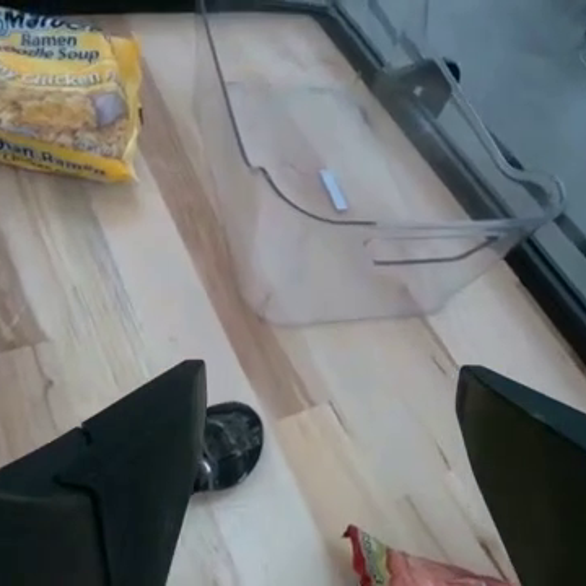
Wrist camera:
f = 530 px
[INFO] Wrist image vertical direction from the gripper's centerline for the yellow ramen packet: up
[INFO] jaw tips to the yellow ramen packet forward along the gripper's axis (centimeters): 23.3
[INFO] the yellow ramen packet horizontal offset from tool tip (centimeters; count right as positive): -16.3
